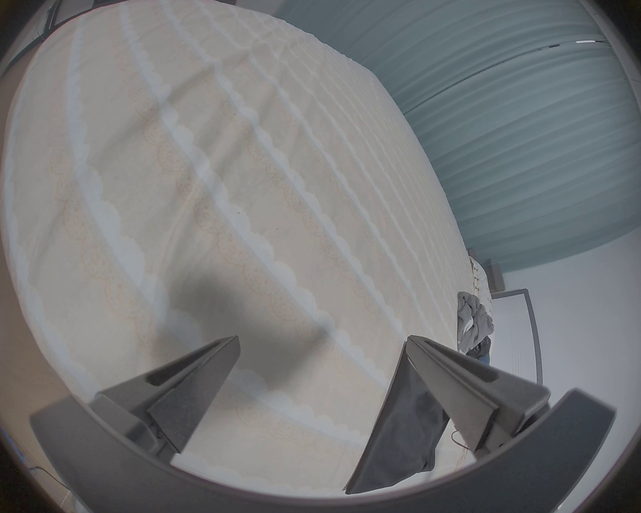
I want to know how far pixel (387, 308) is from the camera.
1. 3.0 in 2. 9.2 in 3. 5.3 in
2.
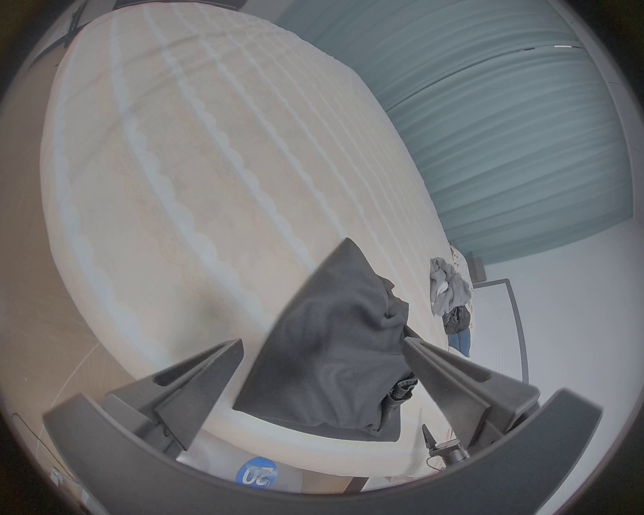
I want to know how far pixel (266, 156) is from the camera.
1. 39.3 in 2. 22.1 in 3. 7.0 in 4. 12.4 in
3.
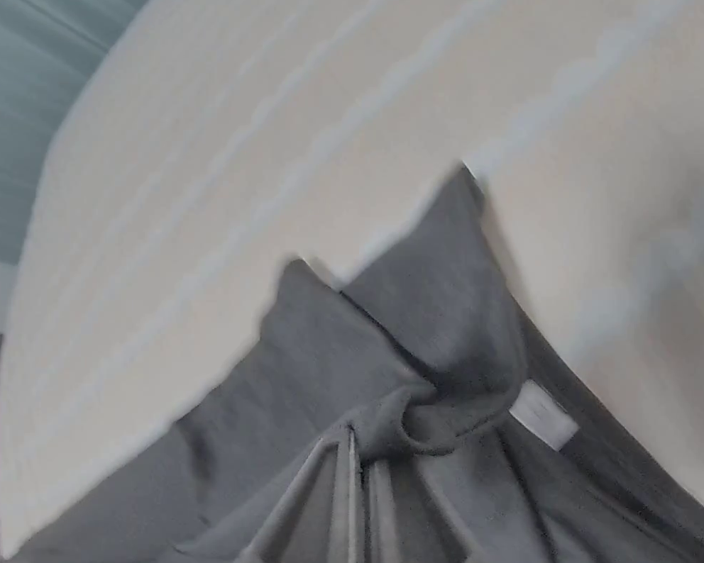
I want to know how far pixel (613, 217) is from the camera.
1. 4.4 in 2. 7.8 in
1.
